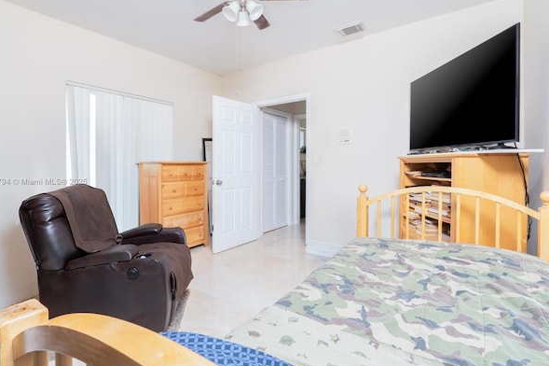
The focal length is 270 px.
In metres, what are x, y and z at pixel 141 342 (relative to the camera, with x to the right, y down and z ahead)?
(-0.17, 0.21, 0.35)

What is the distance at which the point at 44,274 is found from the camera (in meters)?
1.68

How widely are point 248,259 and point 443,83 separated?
8.71 ft

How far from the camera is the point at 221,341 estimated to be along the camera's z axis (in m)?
0.63

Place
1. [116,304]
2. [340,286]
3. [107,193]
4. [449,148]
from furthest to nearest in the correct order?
[107,193] → [449,148] → [116,304] → [340,286]

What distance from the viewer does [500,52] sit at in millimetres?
1760

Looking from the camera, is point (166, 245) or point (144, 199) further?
point (144, 199)

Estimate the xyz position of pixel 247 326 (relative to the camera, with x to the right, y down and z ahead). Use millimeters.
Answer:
(-81, 422, 796)

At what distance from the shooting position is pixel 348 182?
329cm

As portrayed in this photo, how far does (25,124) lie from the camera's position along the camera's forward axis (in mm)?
2400

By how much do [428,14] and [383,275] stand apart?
9.06ft

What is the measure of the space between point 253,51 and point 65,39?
2.04 meters

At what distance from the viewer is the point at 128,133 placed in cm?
326

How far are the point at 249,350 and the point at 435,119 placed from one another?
7.91ft

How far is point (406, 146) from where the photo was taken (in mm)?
2923

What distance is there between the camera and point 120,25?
9.06 feet

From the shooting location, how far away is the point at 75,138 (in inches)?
110

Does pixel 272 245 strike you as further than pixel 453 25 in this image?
Yes

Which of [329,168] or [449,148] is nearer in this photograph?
[449,148]

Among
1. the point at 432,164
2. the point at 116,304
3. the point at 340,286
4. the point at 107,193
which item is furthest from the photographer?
the point at 107,193

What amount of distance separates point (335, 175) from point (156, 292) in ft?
7.84

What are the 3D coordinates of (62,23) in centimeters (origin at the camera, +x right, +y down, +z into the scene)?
(-213, -160, 264)

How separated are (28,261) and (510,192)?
3.92 m
